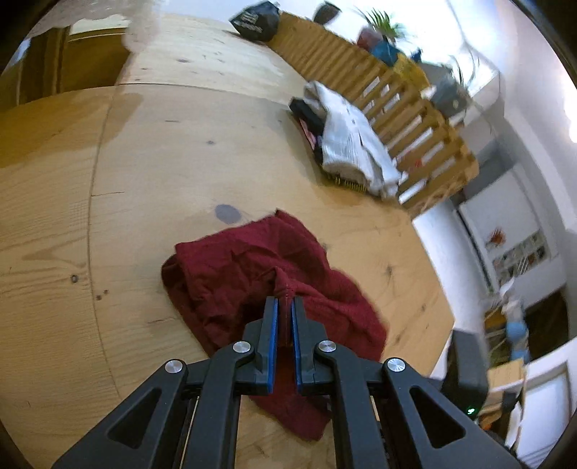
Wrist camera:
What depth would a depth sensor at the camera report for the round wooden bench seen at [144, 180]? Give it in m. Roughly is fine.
Roughly 0.20 m.

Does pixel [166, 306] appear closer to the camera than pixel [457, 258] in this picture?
Yes.

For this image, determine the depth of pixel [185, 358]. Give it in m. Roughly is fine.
Roughly 0.15 m.

